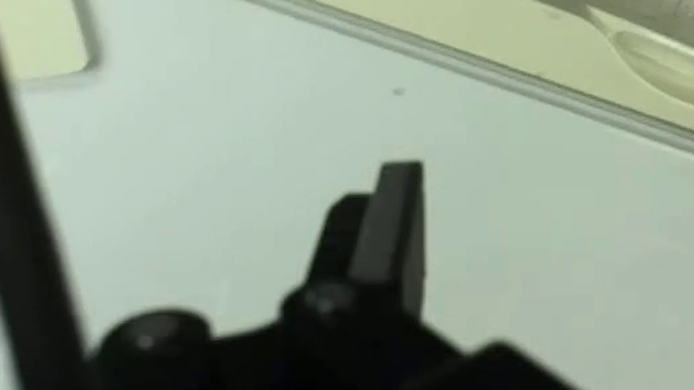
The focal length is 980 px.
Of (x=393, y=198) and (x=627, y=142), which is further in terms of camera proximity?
(x=627, y=142)

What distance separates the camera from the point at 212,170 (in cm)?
47.4

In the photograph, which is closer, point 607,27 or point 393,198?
point 393,198

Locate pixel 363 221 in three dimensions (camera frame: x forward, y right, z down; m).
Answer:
(0.138, 0.003, 0.003)

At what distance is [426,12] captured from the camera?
1.492ft

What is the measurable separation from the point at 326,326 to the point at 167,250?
0.380 m

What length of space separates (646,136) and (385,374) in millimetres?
393

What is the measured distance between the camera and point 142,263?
19.21 inches

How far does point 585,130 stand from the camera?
46.5 centimetres

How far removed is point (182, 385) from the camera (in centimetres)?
10.5

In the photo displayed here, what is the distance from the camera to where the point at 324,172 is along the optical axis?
472mm

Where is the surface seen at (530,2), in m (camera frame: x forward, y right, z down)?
(0.451, 0.086, -0.091)

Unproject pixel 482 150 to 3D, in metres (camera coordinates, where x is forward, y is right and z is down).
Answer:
(0.470, 0.065, -0.021)

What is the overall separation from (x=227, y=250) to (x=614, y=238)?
18.9 centimetres

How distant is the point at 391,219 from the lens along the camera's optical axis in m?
0.139

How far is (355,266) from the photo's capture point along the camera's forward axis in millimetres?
127

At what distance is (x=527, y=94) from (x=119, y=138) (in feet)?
0.623

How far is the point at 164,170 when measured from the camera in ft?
1.556

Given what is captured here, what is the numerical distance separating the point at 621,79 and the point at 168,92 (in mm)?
212

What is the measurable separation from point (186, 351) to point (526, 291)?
39.9 cm
